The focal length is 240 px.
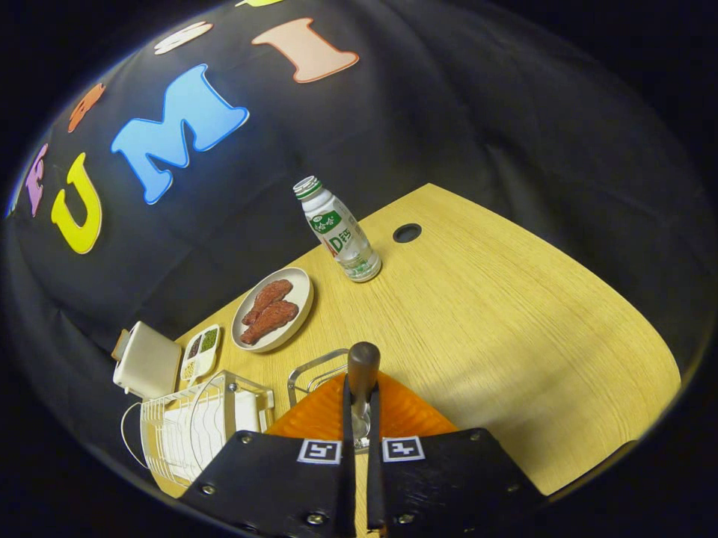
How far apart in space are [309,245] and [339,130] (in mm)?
326

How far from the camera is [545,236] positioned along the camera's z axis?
0.53 meters

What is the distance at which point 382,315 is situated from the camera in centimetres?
32.1

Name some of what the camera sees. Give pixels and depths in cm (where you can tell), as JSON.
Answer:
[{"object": "cream box-shaped appliance", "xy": [144, 362]}, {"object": "small divided tray", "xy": [200, 351], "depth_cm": 46.3}, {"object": "spoon", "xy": [363, 373], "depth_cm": 9.8}, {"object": "orange plate", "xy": [400, 411], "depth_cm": 9.2}, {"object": "plastic drink bottle", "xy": [339, 232], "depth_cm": 32.5}, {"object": "oval dish", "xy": [292, 295], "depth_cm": 46.3}]

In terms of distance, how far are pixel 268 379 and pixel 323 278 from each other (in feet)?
0.78

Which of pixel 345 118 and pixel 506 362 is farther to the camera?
pixel 345 118

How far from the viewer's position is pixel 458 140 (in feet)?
1.70

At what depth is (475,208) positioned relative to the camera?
0.40 metres

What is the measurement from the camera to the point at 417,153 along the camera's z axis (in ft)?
1.72

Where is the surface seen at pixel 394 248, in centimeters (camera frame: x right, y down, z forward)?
(6.2, -4.2, 42.7)

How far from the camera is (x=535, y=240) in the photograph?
277mm

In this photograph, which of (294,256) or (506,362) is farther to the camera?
(294,256)

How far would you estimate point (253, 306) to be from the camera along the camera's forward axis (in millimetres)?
483

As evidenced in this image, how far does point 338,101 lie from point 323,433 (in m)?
0.61

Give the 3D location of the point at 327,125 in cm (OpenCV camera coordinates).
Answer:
(-6.9, -36.5, 45.0)

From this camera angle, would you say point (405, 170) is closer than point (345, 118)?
No

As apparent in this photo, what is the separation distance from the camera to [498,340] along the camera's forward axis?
211mm

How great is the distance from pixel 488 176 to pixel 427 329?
0.58 m
